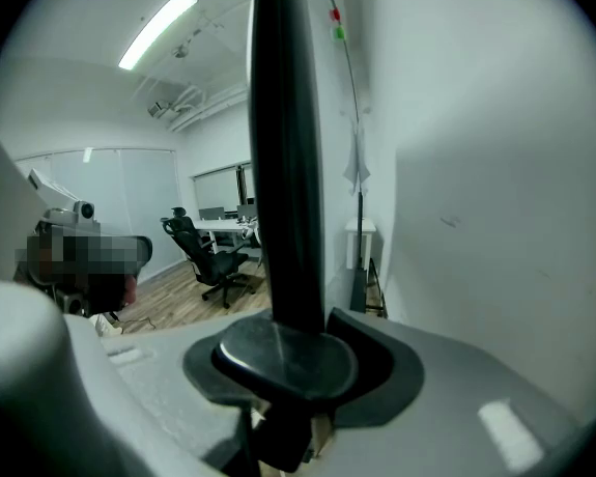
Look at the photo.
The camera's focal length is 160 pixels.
**Question:** Identify the one closer to the camera: pixel (219, 285) or pixel (164, 224).
Options: pixel (164, 224) | pixel (219, 285)
**Answer:** pixel (164, 224)

**Question:** Range to pixel (185, 193)?
Options: 14.45 m | 8.33 m | 4.81 m | 2.77 m
**Answer:** 2.77 m

**Question:** Find the distance between pixel (246, 258) and pixel (185, 193).
Options: 0.53 m | 4.48 m | 1.08 m | 2.20 m
**Answer:** 2.20 m

**Question:** Which is nearest the camera out of pixel (194, 137) and pixel (246, 258)?
Options: pixel (194, 137) | pixel (246, 258)
**Answer:** pixel (246, 258)

**Question:** How far into the scene is pixel (229, 305), counting from the camera?
Options: 0.75 m | 1.70 m | 1.13 m
**Answer:** 1.70 m

